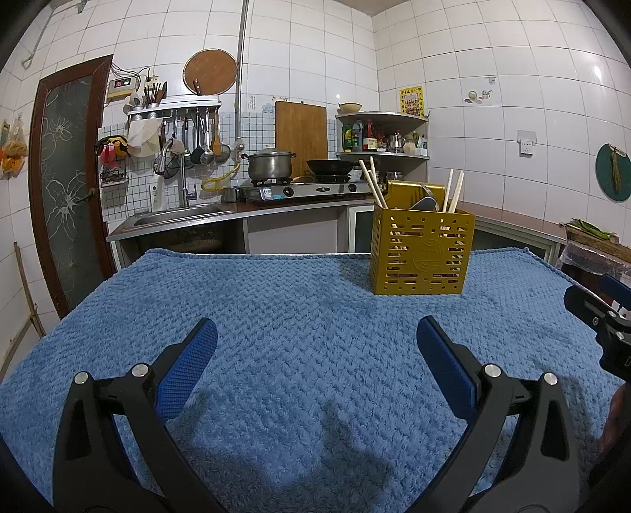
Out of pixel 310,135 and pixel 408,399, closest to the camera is pixel 408,399.
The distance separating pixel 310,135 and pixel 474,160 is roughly 124.3 centimetres.
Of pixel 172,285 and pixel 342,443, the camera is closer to pixel 342,443.
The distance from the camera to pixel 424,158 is 169.8 centimetres.
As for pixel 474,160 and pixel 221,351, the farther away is pixel 474,160.
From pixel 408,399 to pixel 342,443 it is 7.2 centimetres.
